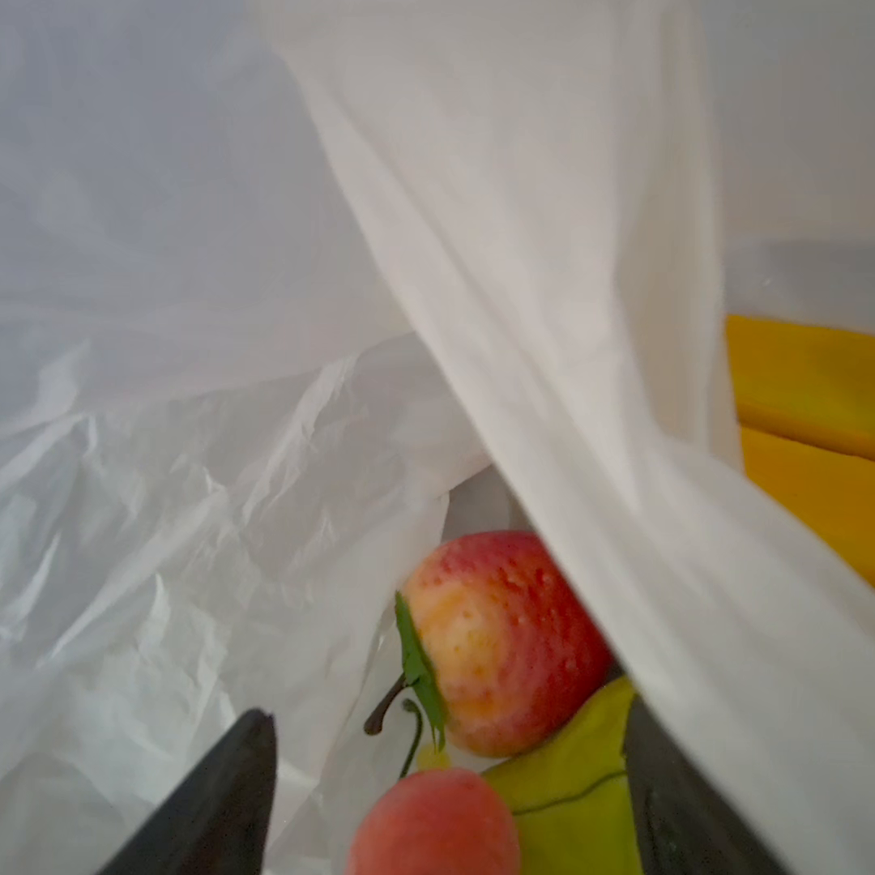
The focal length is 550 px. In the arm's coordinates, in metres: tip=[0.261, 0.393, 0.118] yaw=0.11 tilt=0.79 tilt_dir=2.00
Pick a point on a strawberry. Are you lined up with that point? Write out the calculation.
Strawberry: pixel (505, 642)
Where the gripper would land, going straight down: (534, 662)
Error right in the picture ≈ 0.001 m
Error up in the picture ≈ 0.011 m
Picture right, in the arm's axes = (cos(yaw), sin(yaw)) = (cos(0.11), sin(0.11)) = (0.994, 0.110)
Picture up, in the arm's axes = (-sin(yaw), cos(yaw)) = (-0.110, 0.994)
Move = error right × picture right + error up × picture up = 0.001 × (0.994, 0.110) + 0.011 × (-0.110, 0.994) = (0.000, 0.011) m
Goal = tip + move = (0.261, 0.393) + (0.000, 0.011) = (0.261, 0.404) m
Distance to move = √(0.000² + 0.011²) = 0.011 m
Lined up (within 0.02 m)? 0.011 < 0.02, so yes
